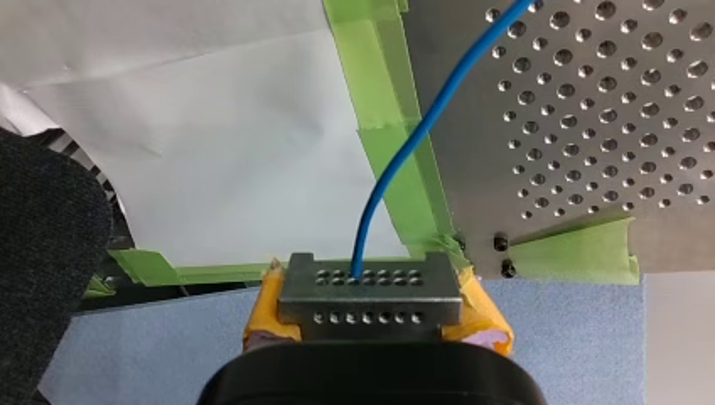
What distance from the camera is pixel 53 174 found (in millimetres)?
421

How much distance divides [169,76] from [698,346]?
0.492m

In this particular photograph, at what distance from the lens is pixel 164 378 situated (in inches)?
22.27

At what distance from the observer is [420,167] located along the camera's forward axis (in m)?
0.335

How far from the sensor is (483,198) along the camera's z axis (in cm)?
34.2

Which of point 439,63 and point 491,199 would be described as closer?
point 439,63

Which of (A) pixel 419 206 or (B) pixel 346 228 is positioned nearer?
(A) pixel 419 206

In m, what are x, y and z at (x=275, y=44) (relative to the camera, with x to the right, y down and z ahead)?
(-0.048, -0.099, 0.293)

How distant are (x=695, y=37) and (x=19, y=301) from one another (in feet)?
1.479

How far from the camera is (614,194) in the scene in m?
0.320

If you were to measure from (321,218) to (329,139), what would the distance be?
8.1cm

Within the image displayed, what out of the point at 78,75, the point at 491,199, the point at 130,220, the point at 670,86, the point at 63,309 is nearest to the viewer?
the point at 670,86

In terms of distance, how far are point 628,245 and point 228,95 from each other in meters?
0.285

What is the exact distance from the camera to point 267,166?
0.367 m

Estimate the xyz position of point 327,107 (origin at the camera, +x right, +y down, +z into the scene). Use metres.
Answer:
(-0.020, -0.068, 0.315)

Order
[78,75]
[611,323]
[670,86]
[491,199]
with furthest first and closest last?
[611,323] → [78,75] → [491,199] → [670,86]

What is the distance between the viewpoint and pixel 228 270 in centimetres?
48.1

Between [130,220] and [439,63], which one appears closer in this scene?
[439,63]

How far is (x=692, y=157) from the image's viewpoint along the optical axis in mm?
290

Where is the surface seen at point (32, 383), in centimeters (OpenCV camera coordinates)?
(-23.2, 11.8, 36.1)

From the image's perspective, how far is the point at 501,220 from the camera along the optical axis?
35.3 cm

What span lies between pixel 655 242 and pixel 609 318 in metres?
0.114

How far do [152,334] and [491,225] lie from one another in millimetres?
371
